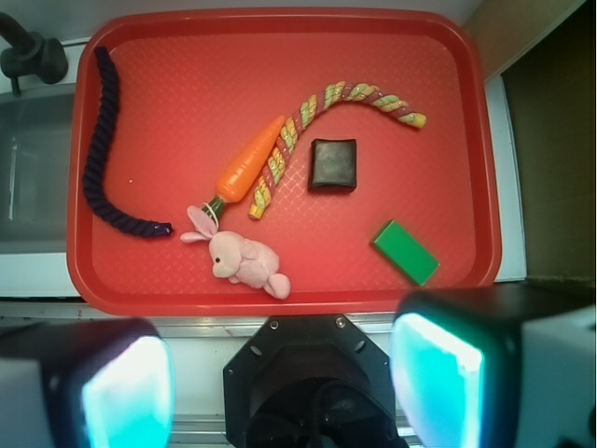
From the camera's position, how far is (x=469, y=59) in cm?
29.2

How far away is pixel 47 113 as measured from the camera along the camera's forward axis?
29.6 centimetres

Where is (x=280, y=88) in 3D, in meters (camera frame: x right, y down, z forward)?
(-0.003, -0.138, 0.299)

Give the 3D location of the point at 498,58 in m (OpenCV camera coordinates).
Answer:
(0.203, -0.161, 0.270)

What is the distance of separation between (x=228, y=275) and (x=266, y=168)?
4.00 inches

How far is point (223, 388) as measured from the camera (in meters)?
0.262

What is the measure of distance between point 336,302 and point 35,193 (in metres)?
0.310

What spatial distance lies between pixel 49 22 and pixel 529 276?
1.814ft

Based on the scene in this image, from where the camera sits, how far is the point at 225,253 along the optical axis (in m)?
0.257

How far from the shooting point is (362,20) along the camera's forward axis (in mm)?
294

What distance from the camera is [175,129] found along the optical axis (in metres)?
0.294

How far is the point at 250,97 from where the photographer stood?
0.298 meters

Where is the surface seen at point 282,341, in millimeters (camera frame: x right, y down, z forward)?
(-1, 99, 269)

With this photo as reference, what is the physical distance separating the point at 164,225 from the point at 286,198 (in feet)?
0.378

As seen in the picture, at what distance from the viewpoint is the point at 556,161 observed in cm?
26.0

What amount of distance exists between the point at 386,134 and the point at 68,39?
0.350 meters

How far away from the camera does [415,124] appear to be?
0.291 m

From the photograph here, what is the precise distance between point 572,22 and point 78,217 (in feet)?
1.536
